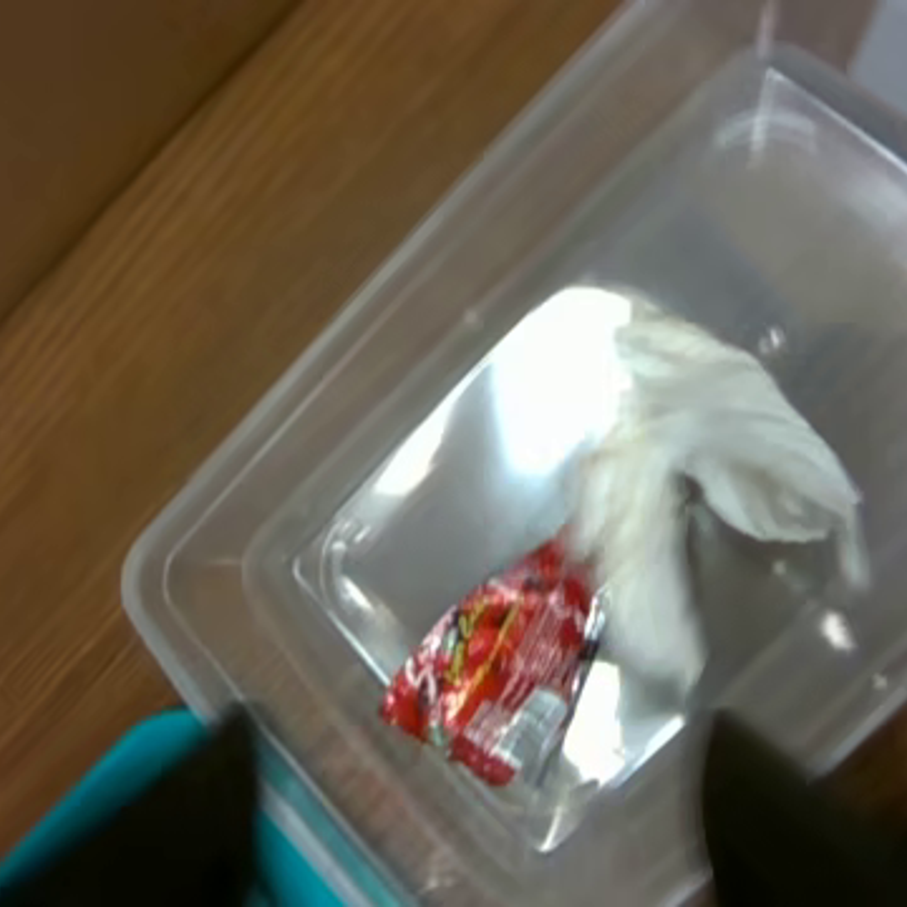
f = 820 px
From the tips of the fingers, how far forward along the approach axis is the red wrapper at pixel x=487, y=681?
Around 14.9 cm forward.
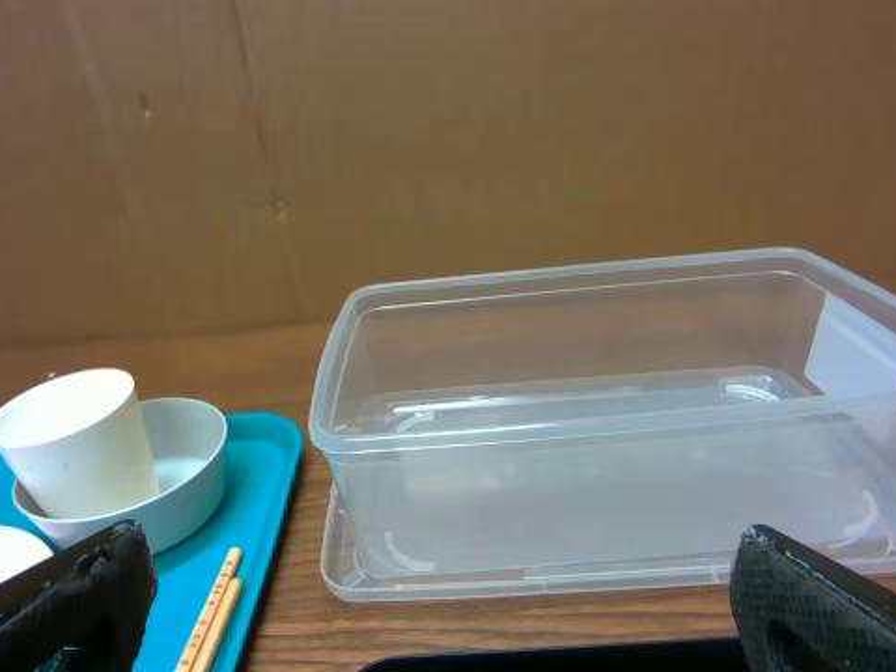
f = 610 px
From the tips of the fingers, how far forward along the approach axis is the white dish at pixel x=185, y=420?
Around 28.2 cm forward.
